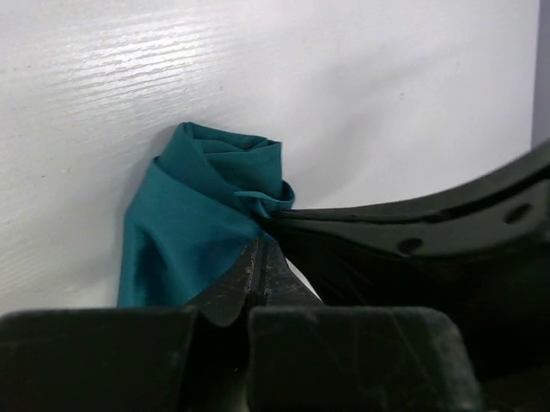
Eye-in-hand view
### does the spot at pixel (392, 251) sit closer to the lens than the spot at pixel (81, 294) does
Yes.

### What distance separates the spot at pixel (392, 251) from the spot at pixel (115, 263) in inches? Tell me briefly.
About 5.3 inches apart.

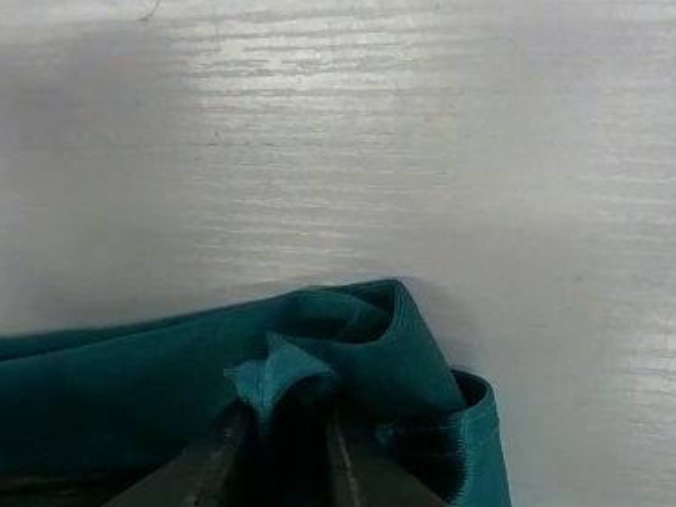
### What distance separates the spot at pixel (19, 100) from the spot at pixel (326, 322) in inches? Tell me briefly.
About 3.2 inches apart.

